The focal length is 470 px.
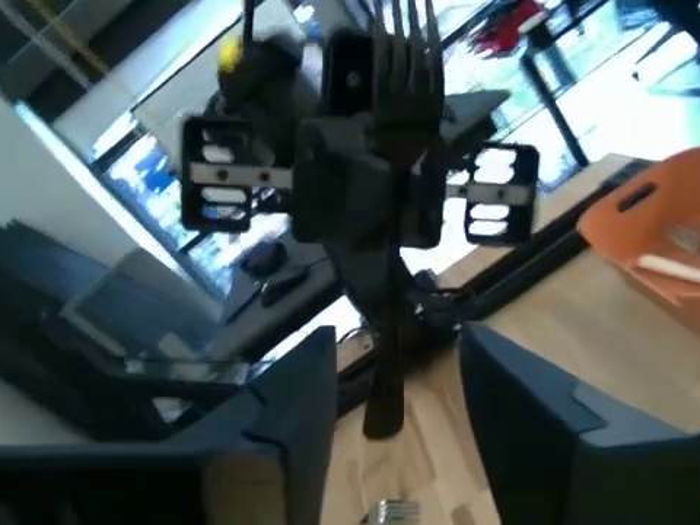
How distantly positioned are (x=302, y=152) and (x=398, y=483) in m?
0.398

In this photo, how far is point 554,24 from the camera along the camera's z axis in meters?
1.974

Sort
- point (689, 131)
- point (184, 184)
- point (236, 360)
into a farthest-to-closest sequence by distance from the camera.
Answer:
point (689, 131) > point (236, 360) > point (184, 184)

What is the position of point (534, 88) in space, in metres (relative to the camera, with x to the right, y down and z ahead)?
(0.943, -0.891, 2.394)

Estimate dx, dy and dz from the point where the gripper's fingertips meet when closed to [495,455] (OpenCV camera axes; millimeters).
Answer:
(14, 16, -25)

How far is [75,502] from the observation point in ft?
0.118

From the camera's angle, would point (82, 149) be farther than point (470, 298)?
Yes

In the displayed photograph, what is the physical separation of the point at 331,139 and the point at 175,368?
54.7 cm

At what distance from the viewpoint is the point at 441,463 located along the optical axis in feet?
1.556

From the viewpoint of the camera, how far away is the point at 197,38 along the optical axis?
2.771m

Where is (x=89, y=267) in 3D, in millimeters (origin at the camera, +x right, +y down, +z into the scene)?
(-1602, 31, 2907)

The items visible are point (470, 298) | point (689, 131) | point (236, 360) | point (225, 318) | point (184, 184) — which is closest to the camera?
point (184, 184)

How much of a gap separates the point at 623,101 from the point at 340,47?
3235 millimetres

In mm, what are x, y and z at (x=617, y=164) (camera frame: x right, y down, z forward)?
(394, -145, 687)

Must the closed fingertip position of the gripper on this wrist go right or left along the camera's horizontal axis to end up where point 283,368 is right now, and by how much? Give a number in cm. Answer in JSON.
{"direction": "left", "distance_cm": 2.3}

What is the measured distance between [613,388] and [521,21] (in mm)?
2161

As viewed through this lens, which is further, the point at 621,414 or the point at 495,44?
the point at 495,44

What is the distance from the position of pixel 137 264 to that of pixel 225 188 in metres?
2.242

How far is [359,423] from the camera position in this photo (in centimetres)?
61.0

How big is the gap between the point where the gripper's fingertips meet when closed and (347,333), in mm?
712

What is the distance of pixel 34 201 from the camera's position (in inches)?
114.32

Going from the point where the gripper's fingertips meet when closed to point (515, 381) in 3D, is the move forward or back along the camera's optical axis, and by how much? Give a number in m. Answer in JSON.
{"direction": "back", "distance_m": 0.034}

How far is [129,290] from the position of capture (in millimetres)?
2119

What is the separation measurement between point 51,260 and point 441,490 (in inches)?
117.76

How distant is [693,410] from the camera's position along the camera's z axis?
14.06 inches

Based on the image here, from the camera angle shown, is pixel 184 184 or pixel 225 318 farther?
pixel 225 318

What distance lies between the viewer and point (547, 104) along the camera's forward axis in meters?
2.459
